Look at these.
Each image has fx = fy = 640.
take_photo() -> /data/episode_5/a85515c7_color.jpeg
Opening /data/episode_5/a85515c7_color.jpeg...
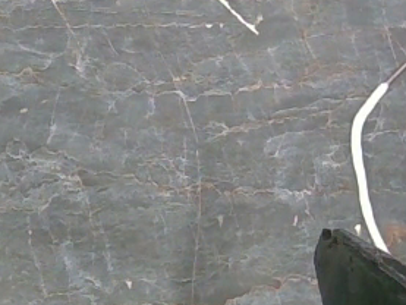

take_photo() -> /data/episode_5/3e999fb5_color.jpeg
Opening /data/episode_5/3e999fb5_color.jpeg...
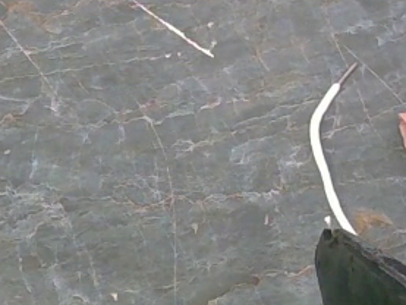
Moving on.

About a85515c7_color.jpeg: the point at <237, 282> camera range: 32 centimetres
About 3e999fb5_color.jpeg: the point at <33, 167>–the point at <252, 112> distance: 13 centimetres
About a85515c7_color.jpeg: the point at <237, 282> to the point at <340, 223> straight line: 6 centimetres
